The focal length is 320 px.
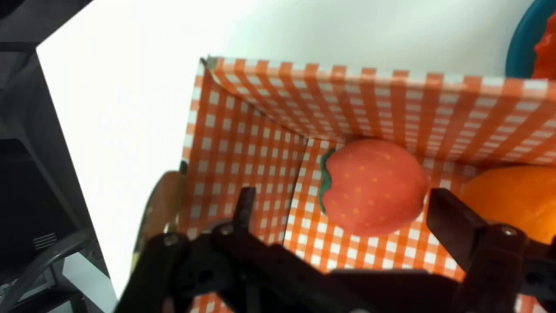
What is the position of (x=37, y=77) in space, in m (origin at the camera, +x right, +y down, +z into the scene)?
(-0.775, -0.258, 1.023)

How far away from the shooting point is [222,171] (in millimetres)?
158

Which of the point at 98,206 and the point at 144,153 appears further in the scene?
the point at 98,206

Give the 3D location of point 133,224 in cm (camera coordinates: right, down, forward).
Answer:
(-15.0, 6.9, 32.8)

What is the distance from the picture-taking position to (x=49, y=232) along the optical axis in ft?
5.93

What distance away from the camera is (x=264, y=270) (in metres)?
0.09

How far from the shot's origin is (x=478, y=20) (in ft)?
0.58

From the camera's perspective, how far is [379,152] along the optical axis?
0.538ft

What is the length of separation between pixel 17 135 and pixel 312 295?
1428 millimetres

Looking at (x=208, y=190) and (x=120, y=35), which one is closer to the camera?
(x=208, y=190)

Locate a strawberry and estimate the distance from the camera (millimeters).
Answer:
(375, 187), 160 millimeters

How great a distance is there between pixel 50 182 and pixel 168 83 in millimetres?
1101

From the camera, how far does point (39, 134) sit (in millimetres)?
1084

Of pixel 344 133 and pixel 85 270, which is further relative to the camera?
pixel 85 270

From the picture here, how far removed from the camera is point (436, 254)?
20.5cm

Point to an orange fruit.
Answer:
(517, 195)

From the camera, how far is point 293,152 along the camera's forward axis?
0.22m

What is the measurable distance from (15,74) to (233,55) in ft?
3.90

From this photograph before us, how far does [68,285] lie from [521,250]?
7.956 feet
